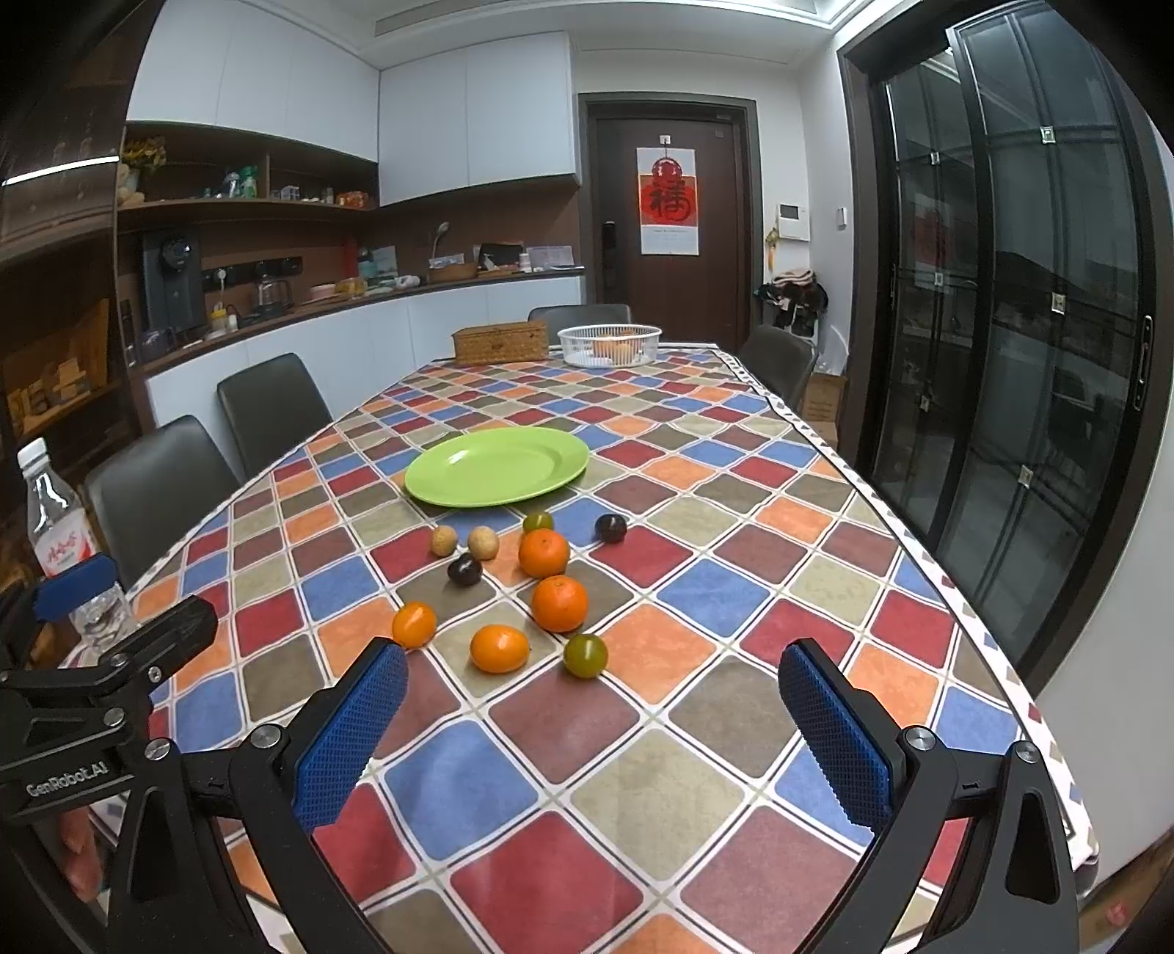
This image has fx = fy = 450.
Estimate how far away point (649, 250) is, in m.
2.288
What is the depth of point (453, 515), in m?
0.455
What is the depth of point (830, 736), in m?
0.076
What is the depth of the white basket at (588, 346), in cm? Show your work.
Real size ~ 23.0 cm
Edges: (562, 346), (657, 346)
Apparent size = 657 - 562 = 95 px
Distance from the camera = focal length * real size / apparent size = 450 * 23.0 / 95 = 108.9 cm
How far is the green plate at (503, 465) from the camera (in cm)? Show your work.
Real size ~ 21.9 cm
Edges: (405, 482), (588, 451)
Apparent size = sqrt((588 - 405)**2 + (482 - 451)**2) = 186 px
Distance from the camera = focal length * real size / apparent size = 450 * 21.9 / 186 = 53.0 cm
